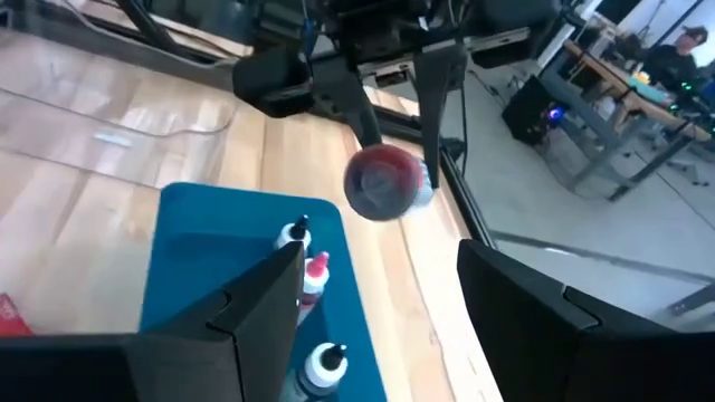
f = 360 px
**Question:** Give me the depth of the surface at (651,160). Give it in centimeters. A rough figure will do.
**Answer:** 326 cm

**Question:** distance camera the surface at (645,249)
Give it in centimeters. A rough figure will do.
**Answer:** 295 cm

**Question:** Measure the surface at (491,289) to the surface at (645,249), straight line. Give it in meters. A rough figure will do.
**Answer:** 3.73 m

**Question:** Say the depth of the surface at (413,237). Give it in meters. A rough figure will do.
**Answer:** 0.55 m

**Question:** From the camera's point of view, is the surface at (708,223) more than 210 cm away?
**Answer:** yes

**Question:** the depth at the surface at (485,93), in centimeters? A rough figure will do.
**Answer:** 405 cm

